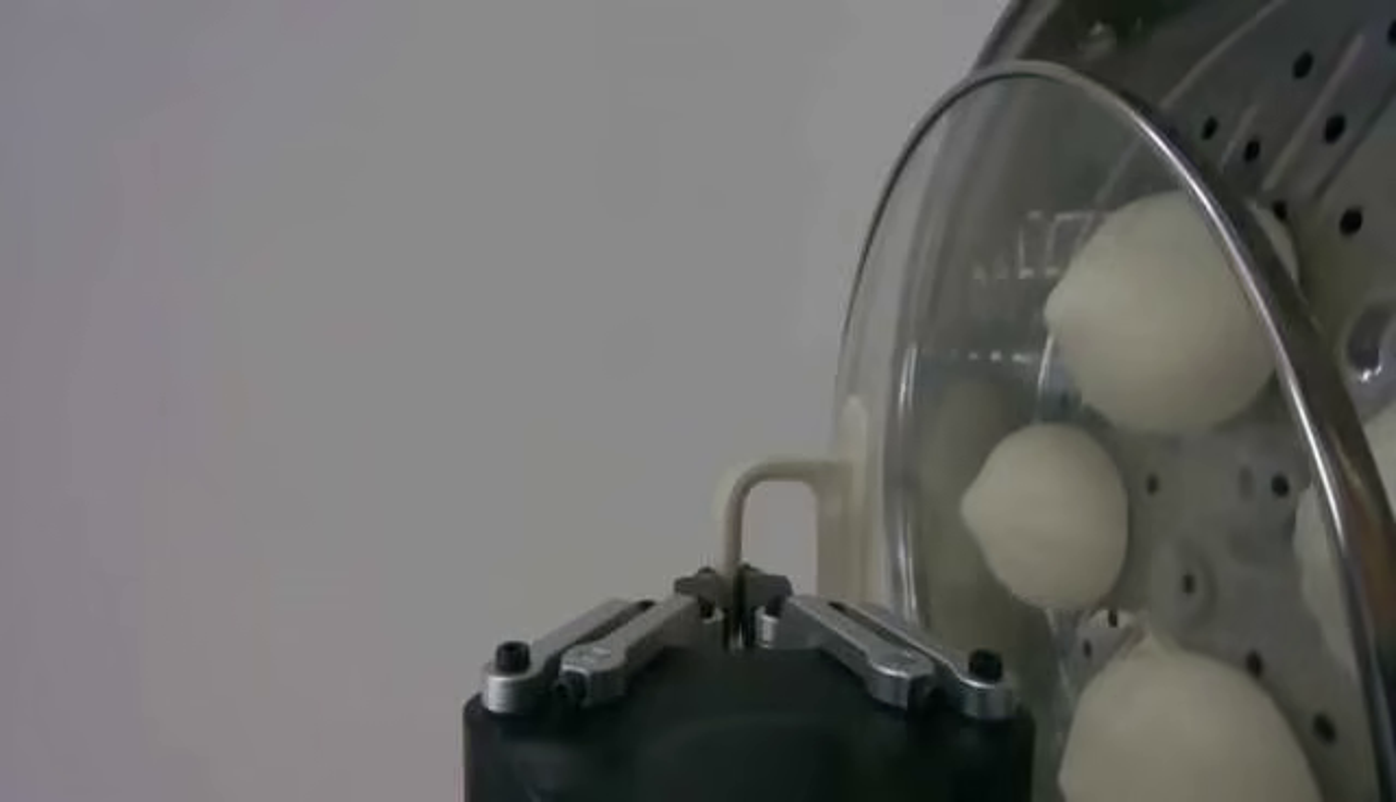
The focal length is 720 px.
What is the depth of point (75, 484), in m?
0.504
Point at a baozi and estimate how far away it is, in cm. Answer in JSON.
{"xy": [1048, 511], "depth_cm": 26.9}
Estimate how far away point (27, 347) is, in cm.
49.7
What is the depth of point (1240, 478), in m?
0.214
